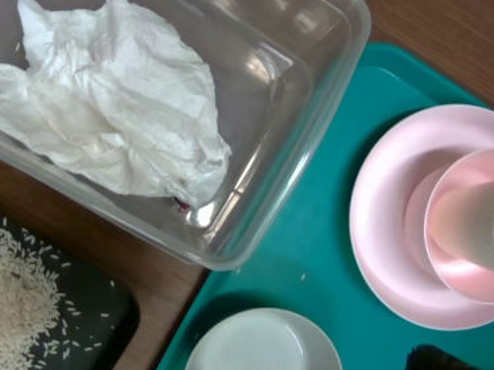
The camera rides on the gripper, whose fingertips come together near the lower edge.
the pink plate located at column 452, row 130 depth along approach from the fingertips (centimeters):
28.5
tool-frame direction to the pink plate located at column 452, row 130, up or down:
down
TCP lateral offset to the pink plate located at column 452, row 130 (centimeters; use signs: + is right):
+21.3
